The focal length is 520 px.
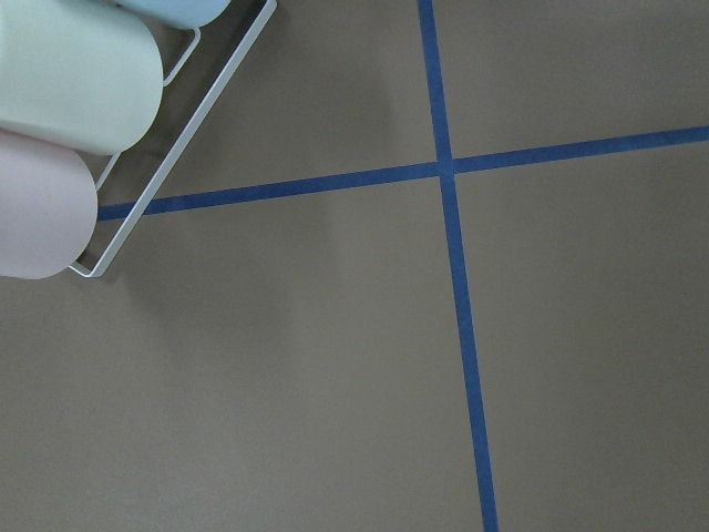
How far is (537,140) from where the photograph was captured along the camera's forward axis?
1.129 ft

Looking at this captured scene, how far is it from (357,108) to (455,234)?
10.8 cm

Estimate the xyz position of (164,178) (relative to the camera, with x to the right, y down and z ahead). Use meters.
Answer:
(-0.131, -0.062, 0.355)

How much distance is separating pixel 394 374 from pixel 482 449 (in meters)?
0.078

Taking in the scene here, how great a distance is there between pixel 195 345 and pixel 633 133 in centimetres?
32.8

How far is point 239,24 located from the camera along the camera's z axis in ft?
1.143

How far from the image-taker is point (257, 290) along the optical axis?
0.354 m

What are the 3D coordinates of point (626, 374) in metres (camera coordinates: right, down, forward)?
(0.181, 0.070, 0.344)

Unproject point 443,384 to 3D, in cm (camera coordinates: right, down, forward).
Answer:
(6.0, 7.8, 35.0)

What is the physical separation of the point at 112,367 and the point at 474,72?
0.320 metres

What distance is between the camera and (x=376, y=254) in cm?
35.0

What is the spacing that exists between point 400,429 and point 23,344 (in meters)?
0.270

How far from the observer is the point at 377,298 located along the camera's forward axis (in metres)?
0.350

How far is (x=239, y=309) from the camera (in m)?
0.355

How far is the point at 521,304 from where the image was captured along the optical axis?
0.346 metres

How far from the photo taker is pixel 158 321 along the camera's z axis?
1.172 ft

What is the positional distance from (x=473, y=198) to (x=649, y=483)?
0.738 feet

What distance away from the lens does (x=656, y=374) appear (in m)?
0.343
